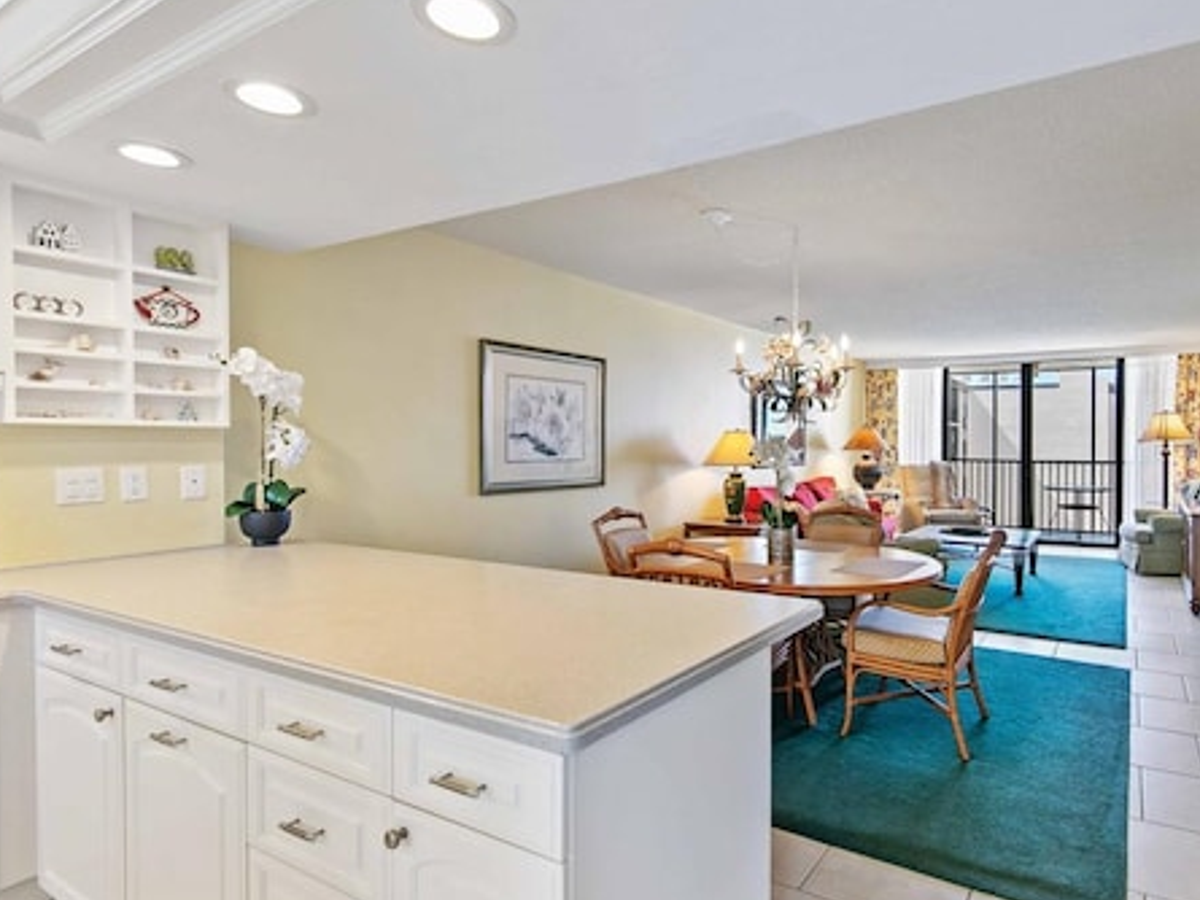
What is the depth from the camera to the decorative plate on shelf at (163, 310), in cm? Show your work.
Edge pixels: (132, 304), (202, 313)
True span across the view: about 24.4 cm
Span in the image = sqrt((202 - 132)^2 + (313 - 304)^2) = 71 px
Focal length: about 750 px
Depth = focal length * true span / span in the image = 750 * 24.4 / 71 = 257.7 cm
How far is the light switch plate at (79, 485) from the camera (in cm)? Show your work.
Edge pixels: (54, 485), (105, 486)
True span across the view: about 16.8 cm
Span in the image = sqrt((105 - 54)^2 + (486 - 485)^2) = 51 px
Depth = focal length * true span / span in the image = 750 * 16.8 / 51 = 247.1 cm
